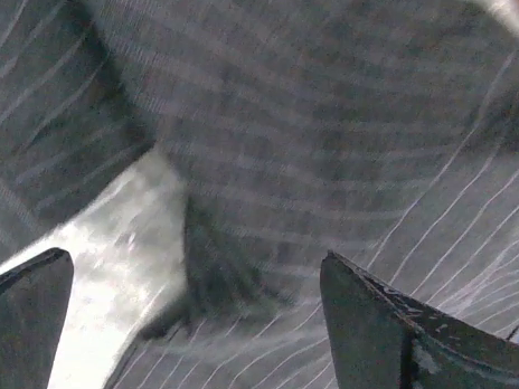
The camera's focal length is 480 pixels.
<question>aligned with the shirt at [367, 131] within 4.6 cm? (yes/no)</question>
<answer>no</answer>
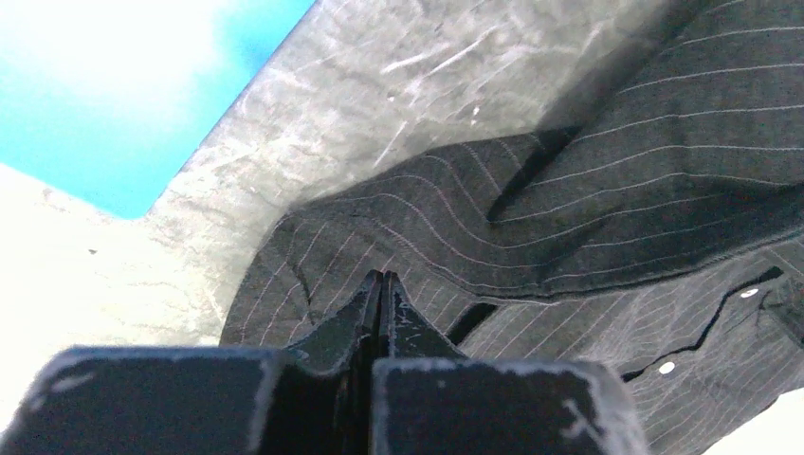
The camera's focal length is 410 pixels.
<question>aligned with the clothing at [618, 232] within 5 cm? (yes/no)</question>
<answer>no</answer>
